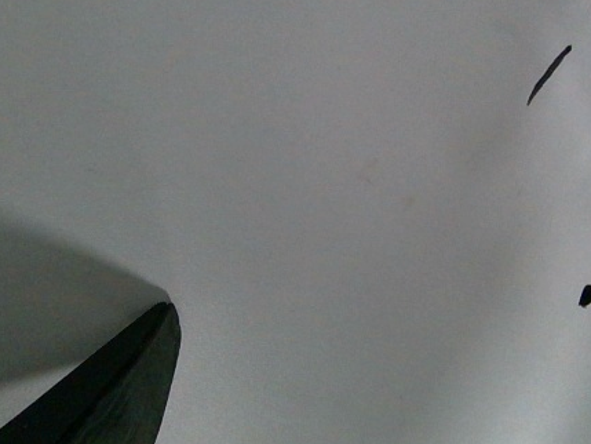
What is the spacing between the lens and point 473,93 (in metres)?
0.128

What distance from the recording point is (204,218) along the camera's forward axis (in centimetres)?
9.9

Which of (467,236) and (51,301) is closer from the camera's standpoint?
(51,301)

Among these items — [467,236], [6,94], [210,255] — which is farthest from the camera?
[467,236]

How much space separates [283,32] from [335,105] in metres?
0.019

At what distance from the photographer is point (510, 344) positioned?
193 millimetres

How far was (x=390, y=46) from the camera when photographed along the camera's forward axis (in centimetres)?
10.7

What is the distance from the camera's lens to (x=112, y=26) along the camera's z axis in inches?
3.10

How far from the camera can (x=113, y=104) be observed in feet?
0.273

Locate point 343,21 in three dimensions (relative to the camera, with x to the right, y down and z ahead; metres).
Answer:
(0.009, -0.037, 0.099)

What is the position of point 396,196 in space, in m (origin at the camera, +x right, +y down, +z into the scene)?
(0.023, -0.006, 0.125)

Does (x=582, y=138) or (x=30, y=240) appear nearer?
(x=30, y=240)

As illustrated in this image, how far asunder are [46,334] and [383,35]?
0.080 m

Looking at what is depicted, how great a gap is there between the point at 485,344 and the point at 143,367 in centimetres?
12.9

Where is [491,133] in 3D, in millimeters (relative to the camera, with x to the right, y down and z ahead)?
(51, -23, 138)

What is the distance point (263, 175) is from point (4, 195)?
0.042m

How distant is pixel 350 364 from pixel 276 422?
0.023 meters

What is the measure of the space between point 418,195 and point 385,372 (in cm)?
5.1

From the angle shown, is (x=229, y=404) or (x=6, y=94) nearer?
(x=6, y=94)

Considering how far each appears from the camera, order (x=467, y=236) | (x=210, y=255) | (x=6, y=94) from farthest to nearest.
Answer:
1. (x=467, y=236)
2. (x=210, y=255)
3. (x=6, y=94)

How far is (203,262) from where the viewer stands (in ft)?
0.333

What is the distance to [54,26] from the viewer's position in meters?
0.075

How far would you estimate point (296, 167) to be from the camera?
0.346 feet
